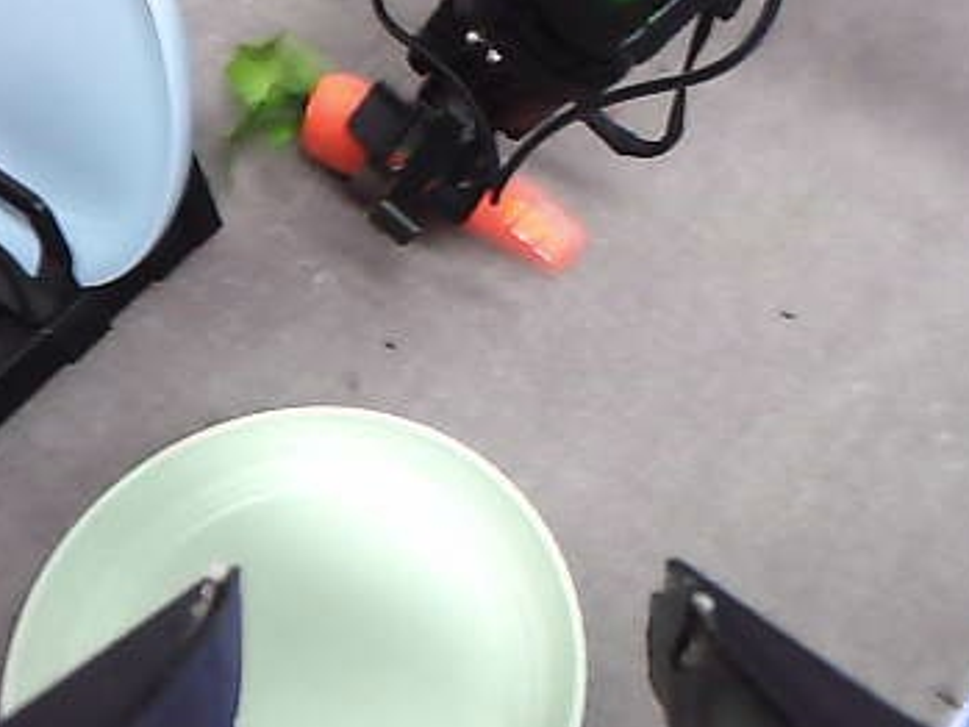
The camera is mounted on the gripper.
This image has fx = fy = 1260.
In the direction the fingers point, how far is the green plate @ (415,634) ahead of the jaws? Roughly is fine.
27 cm
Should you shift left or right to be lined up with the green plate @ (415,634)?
Left
